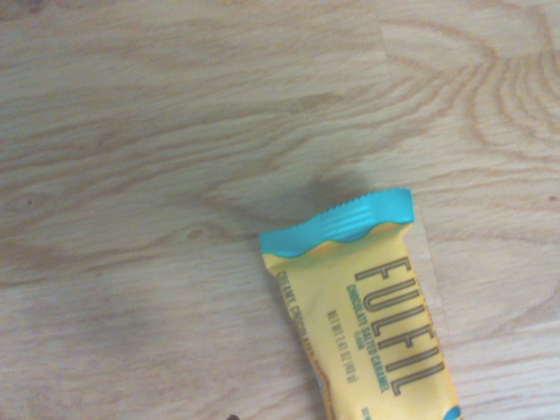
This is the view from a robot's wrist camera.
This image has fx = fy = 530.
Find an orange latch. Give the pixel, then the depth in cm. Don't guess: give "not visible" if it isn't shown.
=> not visible
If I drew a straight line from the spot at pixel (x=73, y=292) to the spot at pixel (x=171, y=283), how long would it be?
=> ~3.3 cm
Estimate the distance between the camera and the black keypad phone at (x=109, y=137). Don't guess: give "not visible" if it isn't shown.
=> not visible
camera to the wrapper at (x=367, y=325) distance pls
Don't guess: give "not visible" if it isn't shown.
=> ~16.5 cm
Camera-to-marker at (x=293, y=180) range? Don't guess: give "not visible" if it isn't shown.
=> not visible
